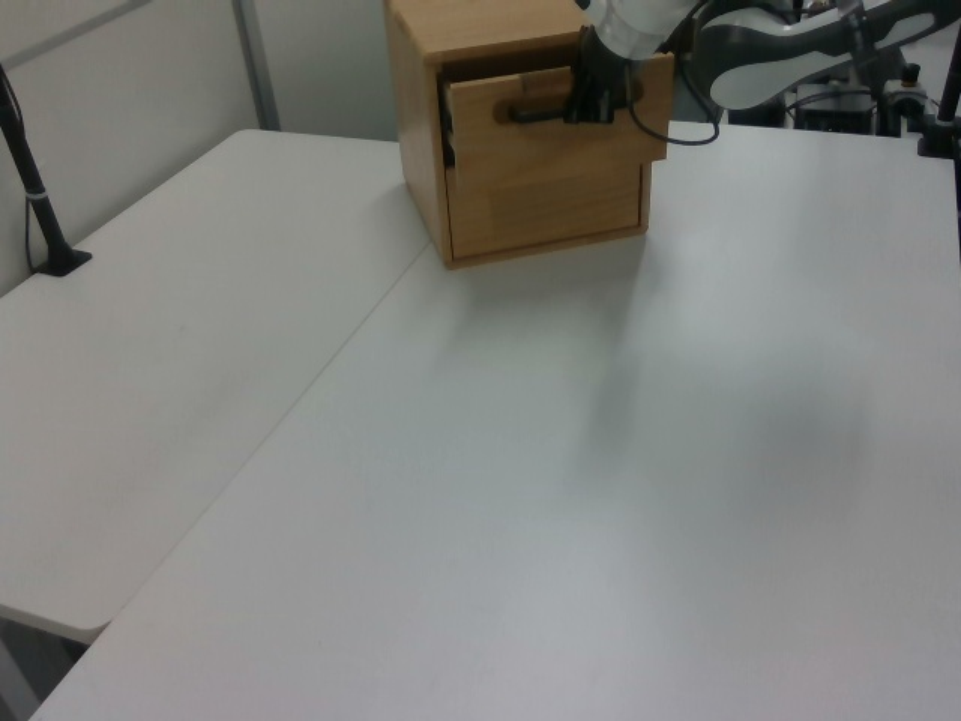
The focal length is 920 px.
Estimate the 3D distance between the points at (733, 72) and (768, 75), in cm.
3.3
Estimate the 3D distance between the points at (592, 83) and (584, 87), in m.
0.013
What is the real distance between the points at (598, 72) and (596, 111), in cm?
5.0
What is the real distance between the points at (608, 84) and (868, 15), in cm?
31.2
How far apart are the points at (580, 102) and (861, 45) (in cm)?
36.2
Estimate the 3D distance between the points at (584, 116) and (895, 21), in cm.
38.0
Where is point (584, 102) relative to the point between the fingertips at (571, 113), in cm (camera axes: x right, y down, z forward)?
1.2, 0.0, -4.9
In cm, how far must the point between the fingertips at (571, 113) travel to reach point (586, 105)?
5.4
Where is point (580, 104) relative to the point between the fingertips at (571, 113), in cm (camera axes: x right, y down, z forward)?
0.5, 0.5, -6.0
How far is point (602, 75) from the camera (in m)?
1.062
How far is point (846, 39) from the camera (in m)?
0.859
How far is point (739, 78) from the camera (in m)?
0.898
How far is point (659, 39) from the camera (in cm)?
98.8
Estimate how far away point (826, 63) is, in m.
0.886
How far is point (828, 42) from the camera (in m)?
0.863
